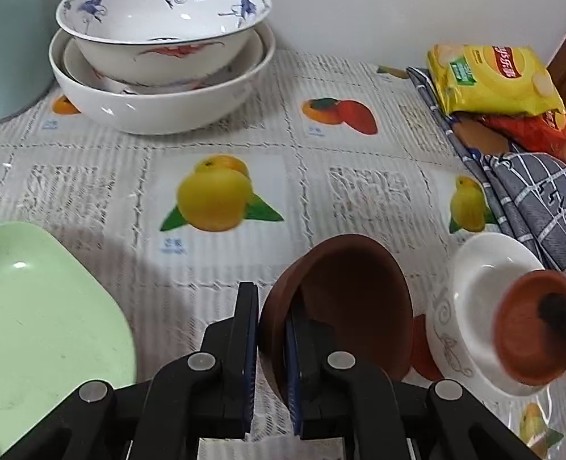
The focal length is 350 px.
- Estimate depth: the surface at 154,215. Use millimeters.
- Approximately 233 millimetres
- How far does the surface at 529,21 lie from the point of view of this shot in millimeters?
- Approximately 388 millimetres
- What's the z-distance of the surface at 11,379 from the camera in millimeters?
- Approximately 143 millimetres
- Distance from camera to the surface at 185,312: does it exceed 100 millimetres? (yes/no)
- Yes
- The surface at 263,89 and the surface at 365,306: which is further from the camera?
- The surface at 263,89
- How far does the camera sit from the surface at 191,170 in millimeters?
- Approximately 257 millimetres
